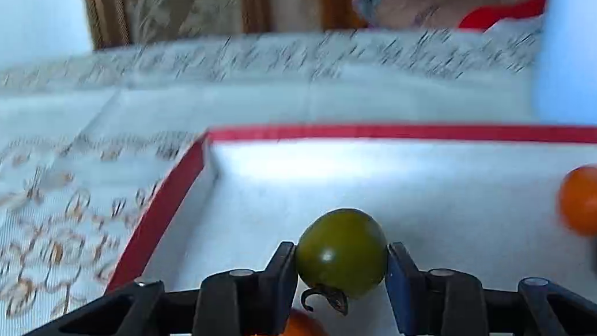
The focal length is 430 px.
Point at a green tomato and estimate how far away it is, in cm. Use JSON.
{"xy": [340, 258], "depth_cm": 14.2}
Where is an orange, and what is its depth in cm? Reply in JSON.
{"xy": [590, 196], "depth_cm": 20.9}
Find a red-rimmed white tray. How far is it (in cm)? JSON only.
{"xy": [468, 196], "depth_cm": 25.6}
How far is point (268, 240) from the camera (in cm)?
23.2
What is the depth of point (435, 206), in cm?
24.9
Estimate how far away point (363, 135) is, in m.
0.27
